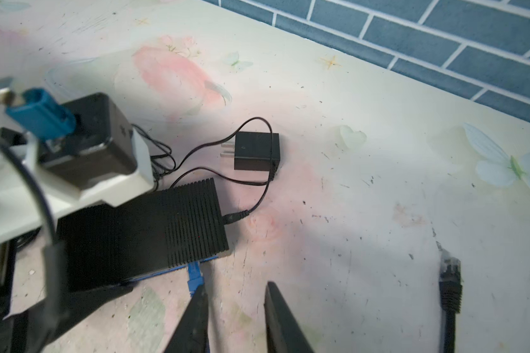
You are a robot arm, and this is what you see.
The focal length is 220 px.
How far in front of the end effector tip, along its axis, is the black power adapter near (256, 151)?
Answer:
150 millimeters
How far in front of the end effector tip, along its axis, is the loose black network plug near (450, 278)?
Answer:
65 millimeters
Give me the in-plane correction for aiming the gripper at the black power adapter near (256, 151).
Answer:
Right by 27 millimeters, then up by 3 millimeters
how far left-right is the loose black network plug near (450, 278) relative to the hand
Answer:
Right by 192 millimeters
